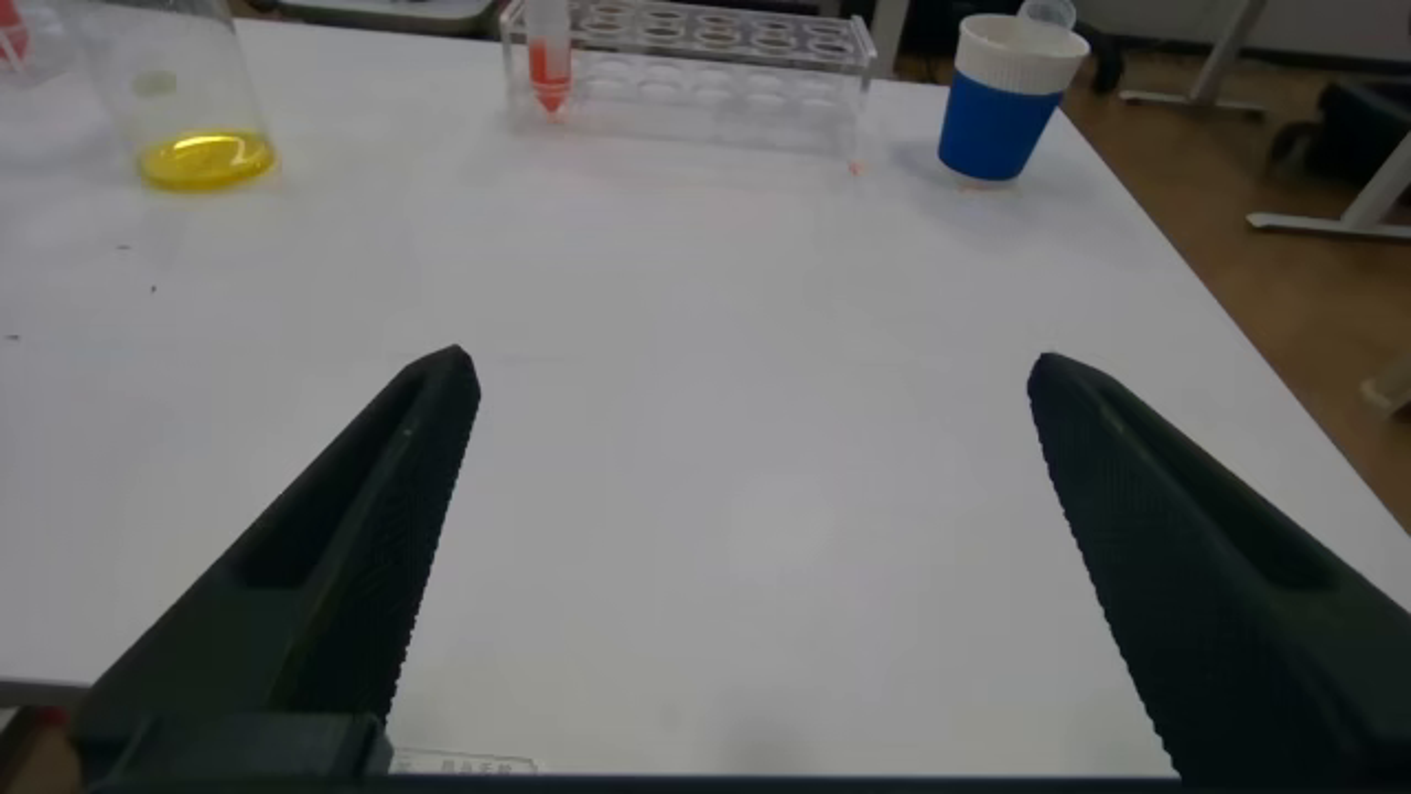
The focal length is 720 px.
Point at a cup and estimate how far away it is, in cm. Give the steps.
Location: (1017, 67)
Edges: (951, 87), (1052, 111)
Size in pixels = √((1052 - 951)² + (111 - 87)²) = 104 px
True size ≈ 6.3 cm
Depth = focal length · true size / size in pixels = 720 · 6.3 / 104 = 43.6 cm
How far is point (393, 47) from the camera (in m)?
0.59
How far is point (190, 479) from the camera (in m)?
0.27
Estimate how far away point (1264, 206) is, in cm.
213.9
